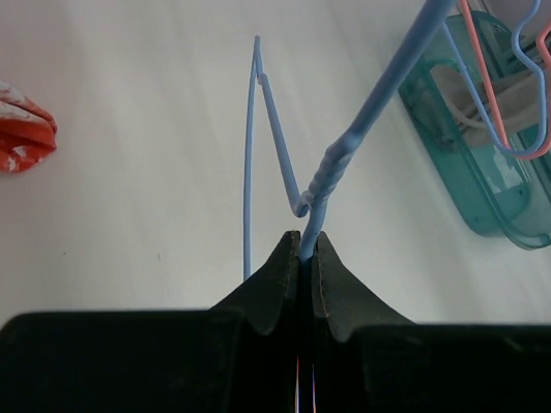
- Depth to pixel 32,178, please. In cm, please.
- Around 40.2 centimetres.
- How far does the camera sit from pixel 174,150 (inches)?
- 18.1 inches.
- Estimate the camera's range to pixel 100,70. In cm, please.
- The camera is 45.4 centimetres from pixel 100,70.
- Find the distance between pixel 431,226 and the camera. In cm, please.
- It's about 56.8 centimetres away.
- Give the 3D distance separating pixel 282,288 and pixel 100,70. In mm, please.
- Somewhere around 444 millimetres.
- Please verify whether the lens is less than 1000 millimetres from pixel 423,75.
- Yes.
